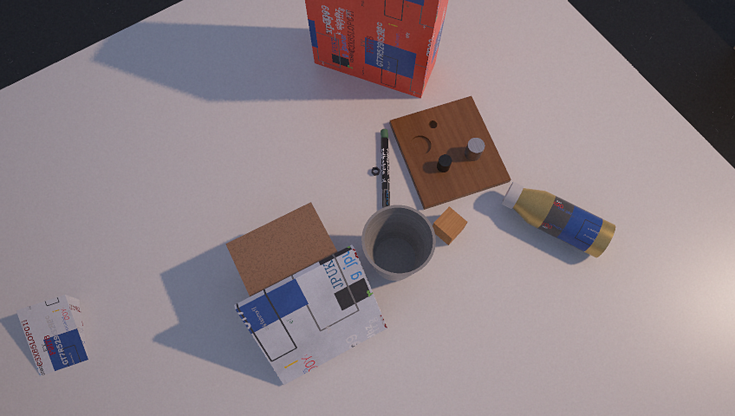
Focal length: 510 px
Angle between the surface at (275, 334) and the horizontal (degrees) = 51
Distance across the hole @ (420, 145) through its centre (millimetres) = 27
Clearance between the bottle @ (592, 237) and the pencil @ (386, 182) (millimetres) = 130
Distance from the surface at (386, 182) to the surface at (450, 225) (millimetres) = 96
